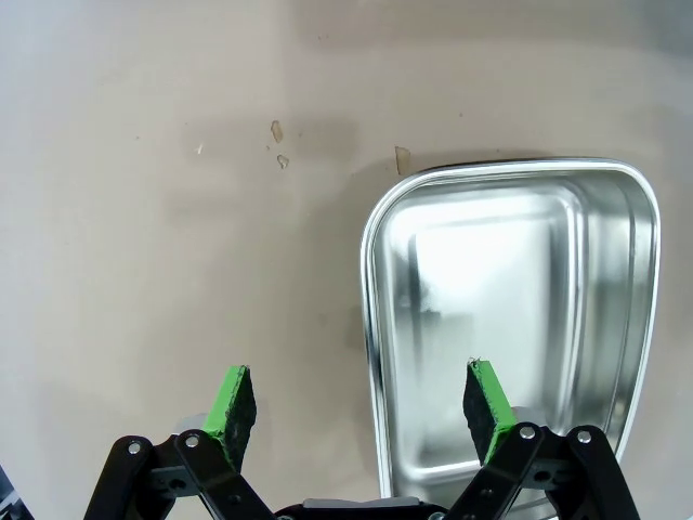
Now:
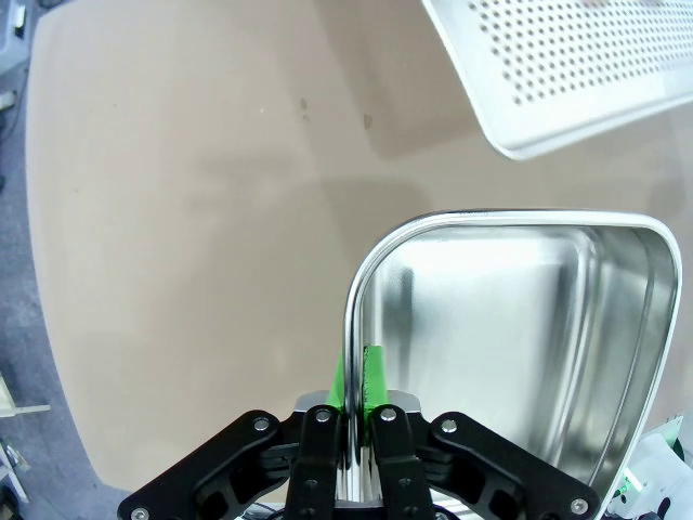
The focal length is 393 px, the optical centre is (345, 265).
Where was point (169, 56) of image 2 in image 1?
[53, 68]
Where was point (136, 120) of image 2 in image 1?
[18, 181]
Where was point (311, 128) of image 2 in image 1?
[292, 179]
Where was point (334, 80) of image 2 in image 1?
[332, 79]
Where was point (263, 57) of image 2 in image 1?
[196, 47]
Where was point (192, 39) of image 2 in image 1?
[83, 33]
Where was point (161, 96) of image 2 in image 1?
[45, 138]
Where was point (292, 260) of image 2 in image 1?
[279, 409]
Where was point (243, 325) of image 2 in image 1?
hidden
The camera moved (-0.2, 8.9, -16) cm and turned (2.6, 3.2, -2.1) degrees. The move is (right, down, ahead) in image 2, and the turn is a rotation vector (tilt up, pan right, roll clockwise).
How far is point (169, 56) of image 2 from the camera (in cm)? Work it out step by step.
Same point in image 1: (53, 68)
Lens distortion: too large to triangulate
Estimated depth: about 31.4 cm
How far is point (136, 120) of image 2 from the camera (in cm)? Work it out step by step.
Same point in image 1: (18, 181)
Lens distortion: too large to triangulate
Estimated depth: about 32.3 cm
